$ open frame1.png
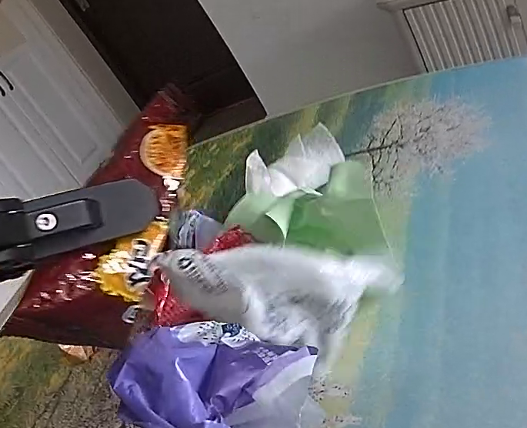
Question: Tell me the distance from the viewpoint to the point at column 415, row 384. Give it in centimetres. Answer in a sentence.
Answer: The camera depth at the point at column 415, row 384 is 16.6 cm.

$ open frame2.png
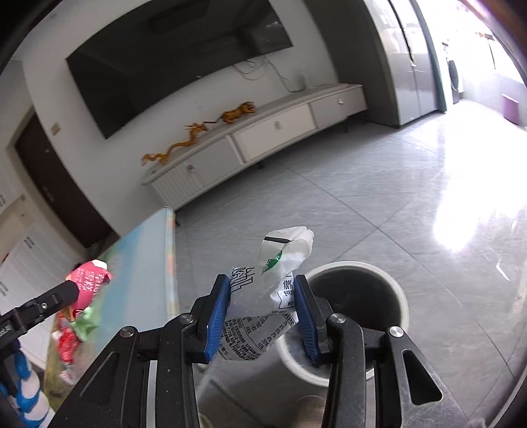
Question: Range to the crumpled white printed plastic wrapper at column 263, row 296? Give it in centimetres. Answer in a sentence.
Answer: In this image, the depth of the crumpled white printed plastic wrapper at column 263, row 296 is roughly 10.3 cm.

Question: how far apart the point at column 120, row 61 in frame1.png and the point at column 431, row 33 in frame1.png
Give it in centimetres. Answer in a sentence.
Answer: The vector from the point at column 120, row 61 in frame1.png to the point at column 431, row 33 in frame1.png has a length of 188.8 cm.

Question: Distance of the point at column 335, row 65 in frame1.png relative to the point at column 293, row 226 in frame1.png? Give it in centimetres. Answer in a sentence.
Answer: Taking depth into account, the point at column 293, row 226 in frame1.png and the point at column 335, row 65 in frame1.png are 143.6 cm apart.

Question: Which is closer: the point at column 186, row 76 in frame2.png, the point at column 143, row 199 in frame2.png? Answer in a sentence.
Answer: Of the point at column 143, row 199 in frame2.png and the point at column 186, row 76 in frame2.png, the one nearer the lens is the point at column 186, row 76 in frame2.png.

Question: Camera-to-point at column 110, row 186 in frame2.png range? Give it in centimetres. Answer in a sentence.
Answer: Looking through the camera, the point at column 110, row 186 in frame2.png is about 125.6 cm away.

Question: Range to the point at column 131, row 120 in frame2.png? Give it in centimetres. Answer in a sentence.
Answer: The camera is separated from the point at column 131, row 120 in frame2.png by 106.2 cm.

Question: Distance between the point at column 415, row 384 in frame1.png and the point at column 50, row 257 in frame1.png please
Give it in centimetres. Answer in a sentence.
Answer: As the crow flies, the point at column 415, row 384 in frame1.png to the point at column 50, row 257 in frame1.png is 13.8 cm.

